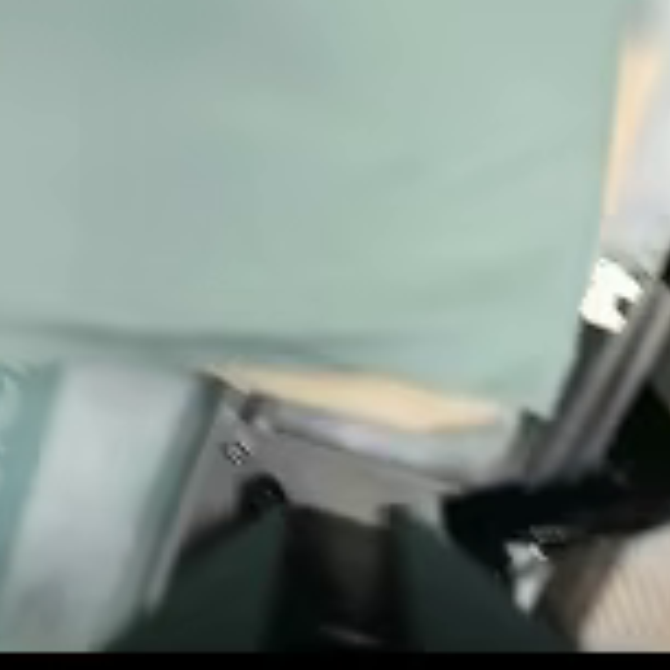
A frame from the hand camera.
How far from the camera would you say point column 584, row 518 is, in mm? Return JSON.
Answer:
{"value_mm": 471}
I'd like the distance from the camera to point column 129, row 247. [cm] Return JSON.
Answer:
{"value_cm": 34.9}
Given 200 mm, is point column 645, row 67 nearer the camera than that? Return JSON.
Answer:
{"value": false}
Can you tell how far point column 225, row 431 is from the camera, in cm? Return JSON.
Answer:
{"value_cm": 42.9}
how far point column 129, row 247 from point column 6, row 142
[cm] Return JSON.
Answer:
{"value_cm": 5.3}
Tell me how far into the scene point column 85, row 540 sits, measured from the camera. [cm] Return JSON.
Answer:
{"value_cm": 43.9}
